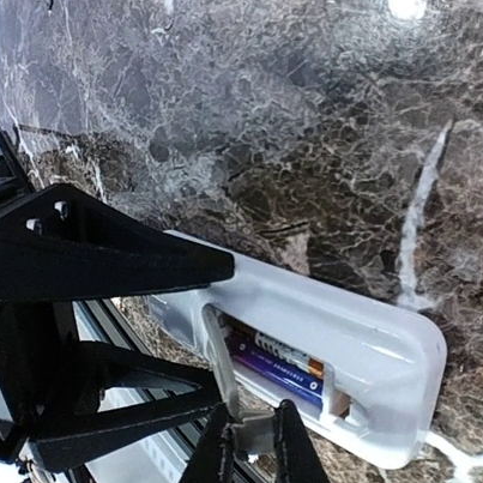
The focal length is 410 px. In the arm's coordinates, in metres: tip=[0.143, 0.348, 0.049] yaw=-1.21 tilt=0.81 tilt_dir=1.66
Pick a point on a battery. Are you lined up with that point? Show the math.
Battery: pixel (300, 382)
Where the gripper would land if it went straight down: (254, 417)
Offset right in the image ≈ -0.005 m (measured in the arm's xy plane; from this camera angle, the point appears right of the landing spot)
Offset up in the image ≈ -0.005 m (measured in the arm's xy plane; from this camera angle, the point appears above the landing spot)
Image right, in the arm's axes = (cos(yaw), sin(yaw)) = (cos(-1.21), sin(-1.21)) = (0.353, -0.936)
Image up, in the arm's axes = (-sin(yaw), cos(yaw)) = (0.936, 0.353)
Move = offset right × image right + offset up × image up = -0.005 × (0.353, -0.936) + (-0.005) × (0.936, 0.353) = (-0.006, 0.003) m
Target = tip + move = (0.143, 0.348) + (-0.006, 0.003) = (0.137, 0.351) m
Length of the move = √((-0.006)² + 0.003²) = 0.007 m
Lined up (within 0.02 m)? 0.007 < 0.02, so yes
